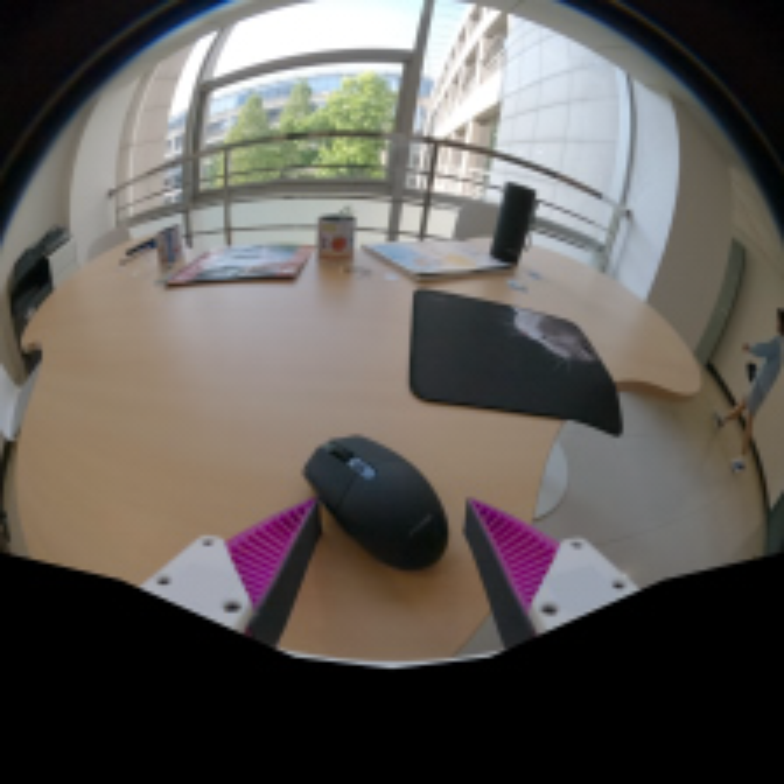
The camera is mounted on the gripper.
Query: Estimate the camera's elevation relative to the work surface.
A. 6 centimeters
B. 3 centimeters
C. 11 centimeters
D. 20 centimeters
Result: D
